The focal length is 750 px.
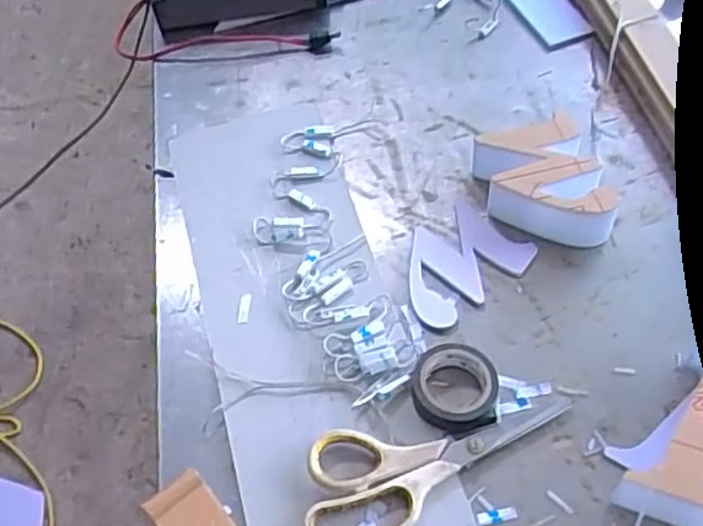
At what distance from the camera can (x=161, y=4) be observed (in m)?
0.771

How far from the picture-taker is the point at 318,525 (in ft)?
1.532

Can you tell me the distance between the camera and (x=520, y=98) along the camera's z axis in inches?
27.08

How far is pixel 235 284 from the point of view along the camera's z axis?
0.588m

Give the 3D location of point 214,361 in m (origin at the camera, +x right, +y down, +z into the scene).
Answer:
(-0.101, 0.073, 0.551)

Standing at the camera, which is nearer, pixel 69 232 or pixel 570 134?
pixel 570 134

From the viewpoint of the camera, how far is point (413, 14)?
2.524 feet

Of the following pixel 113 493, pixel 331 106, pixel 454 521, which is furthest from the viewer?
pixel 113 493

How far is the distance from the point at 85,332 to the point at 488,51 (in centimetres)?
106.8

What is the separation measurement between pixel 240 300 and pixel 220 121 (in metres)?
0.207

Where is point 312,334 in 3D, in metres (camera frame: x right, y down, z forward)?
(-0.028, 0.053, 0.549)

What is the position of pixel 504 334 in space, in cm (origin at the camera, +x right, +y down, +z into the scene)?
(11.1, 5.2, 54.3)

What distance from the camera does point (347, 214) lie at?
620 mm

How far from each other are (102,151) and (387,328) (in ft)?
4.474

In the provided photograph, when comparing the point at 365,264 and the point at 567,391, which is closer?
the point at 567,391

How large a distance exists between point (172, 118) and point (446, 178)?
0.270m

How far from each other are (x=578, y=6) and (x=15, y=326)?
1237mm

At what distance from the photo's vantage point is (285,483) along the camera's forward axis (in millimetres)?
486

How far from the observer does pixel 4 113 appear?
191.4cm

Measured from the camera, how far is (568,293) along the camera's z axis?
1.840 feet

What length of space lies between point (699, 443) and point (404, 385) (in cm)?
18.6

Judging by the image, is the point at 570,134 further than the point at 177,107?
No

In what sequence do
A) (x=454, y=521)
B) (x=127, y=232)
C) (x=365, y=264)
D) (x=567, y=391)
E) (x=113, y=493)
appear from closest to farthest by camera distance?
(x=454, y=521), (x=567, y=391), (x=365, y=264), (x=113, y=493), (x=127, y=232)
